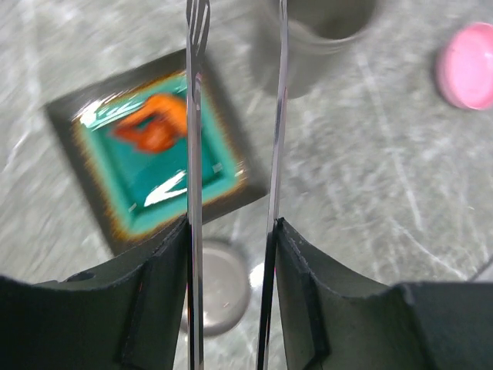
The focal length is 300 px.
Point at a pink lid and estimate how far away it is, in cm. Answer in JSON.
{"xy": [464, 69], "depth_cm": 41.8}
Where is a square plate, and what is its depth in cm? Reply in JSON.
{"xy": [134, 188], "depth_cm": 37.4}
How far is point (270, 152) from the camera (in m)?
0.401
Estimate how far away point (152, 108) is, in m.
0.370
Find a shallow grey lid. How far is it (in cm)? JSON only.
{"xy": [226, 287], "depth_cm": 38.5}
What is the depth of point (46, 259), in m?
0.374
